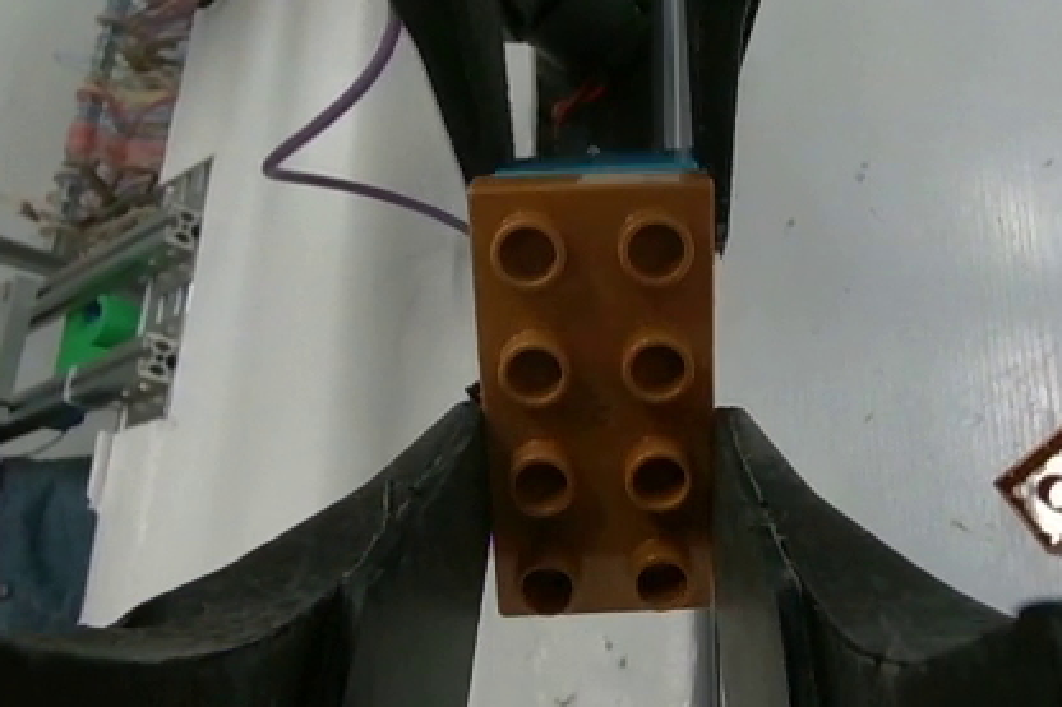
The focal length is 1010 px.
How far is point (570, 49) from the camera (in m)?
0.55
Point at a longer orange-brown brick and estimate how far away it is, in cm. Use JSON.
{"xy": [596, 386], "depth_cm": 13.3}
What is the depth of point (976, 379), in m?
0.39
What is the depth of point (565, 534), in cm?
13.9
